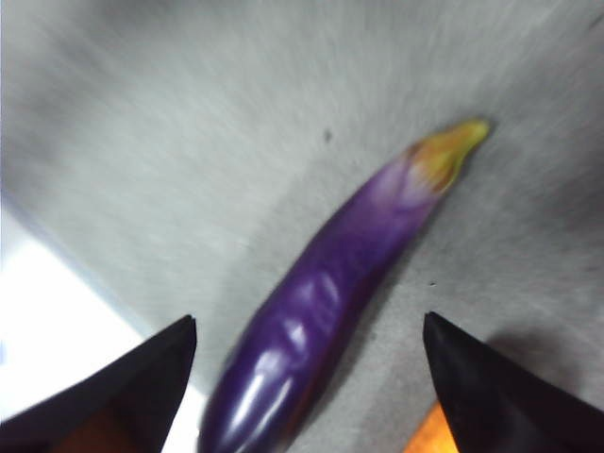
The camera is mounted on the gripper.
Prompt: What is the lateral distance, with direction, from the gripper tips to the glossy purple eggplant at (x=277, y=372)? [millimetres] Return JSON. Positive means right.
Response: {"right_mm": -14}

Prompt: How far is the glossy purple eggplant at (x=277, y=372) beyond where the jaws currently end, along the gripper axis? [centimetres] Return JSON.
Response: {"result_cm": 4.0}

